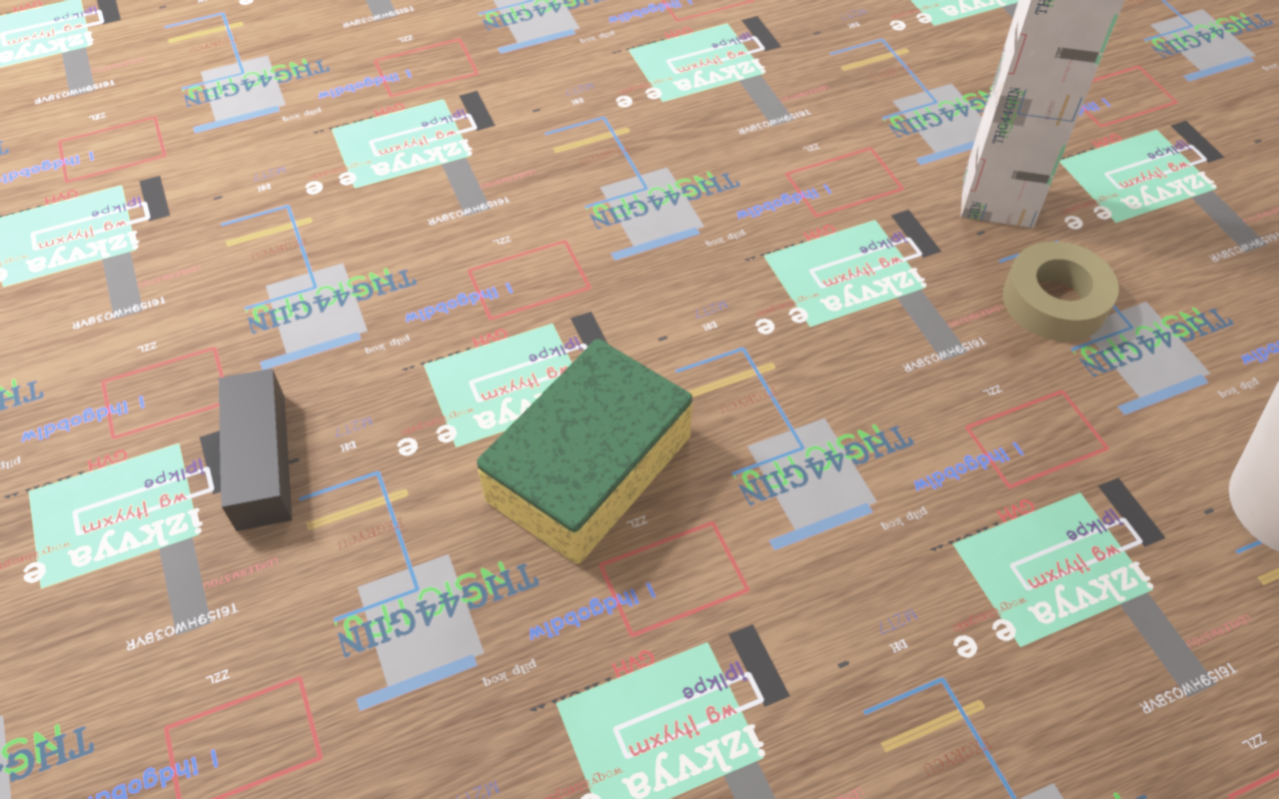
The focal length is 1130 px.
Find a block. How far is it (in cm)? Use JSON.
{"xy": [254, 450], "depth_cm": 57.4}
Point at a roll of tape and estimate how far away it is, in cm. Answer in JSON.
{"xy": [1052, 310], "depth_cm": 63.6}
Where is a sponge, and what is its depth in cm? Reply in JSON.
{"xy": [586, 449], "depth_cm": 55.8}
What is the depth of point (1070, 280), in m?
0.667
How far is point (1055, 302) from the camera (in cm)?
63.9
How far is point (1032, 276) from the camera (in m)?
0.650
